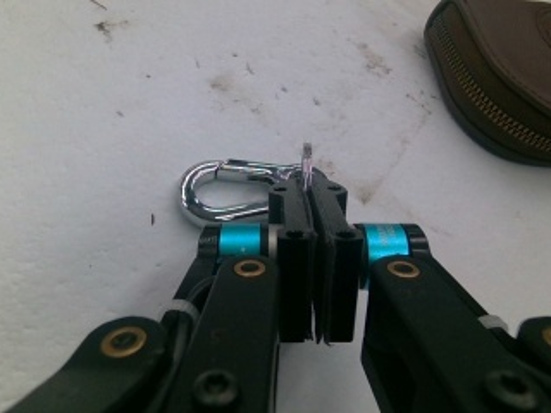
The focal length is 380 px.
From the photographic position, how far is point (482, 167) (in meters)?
0.158

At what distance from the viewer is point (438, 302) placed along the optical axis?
64 mm

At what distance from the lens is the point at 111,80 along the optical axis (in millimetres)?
134

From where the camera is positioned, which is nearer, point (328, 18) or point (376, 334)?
point (376, 334)

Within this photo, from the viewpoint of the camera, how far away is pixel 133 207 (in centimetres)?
11.3

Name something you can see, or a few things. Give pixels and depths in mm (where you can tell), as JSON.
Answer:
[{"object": "small ring", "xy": [305, 159]}, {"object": "pouch", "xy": [543, 78], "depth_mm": 149}, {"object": "silver carabiner", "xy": [217, 190], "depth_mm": 123}]

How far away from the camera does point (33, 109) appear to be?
12.1cm

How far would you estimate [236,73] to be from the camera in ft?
0.494

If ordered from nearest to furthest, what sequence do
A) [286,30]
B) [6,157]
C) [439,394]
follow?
[439,394] → [6,157] → [286,30]

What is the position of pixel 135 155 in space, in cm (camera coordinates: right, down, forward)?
(-4.6, -1.7, 12.2)

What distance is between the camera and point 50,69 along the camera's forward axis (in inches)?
5.10

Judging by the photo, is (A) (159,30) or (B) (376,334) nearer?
(B) (376,334)

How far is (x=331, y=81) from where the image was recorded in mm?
161

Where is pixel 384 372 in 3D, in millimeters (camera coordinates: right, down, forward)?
(21, 32, 73)

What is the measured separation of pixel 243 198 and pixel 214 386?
7.9 centimetres

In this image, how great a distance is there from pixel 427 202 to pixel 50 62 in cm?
14.7

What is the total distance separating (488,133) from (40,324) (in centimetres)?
17.3

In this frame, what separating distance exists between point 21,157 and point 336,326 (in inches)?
4.10
